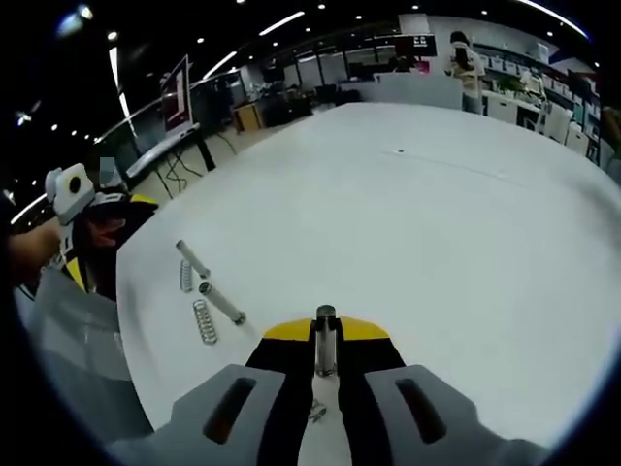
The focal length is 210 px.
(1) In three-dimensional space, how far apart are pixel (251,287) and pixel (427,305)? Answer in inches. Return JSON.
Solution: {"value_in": 6.8}
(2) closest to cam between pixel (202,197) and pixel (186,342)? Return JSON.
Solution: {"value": "pixel (186,342)"}
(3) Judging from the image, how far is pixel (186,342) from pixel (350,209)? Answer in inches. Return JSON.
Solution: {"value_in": 10.2}
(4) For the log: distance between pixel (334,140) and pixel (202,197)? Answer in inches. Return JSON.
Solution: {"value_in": 14.2}
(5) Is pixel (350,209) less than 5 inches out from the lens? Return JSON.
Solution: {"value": false}
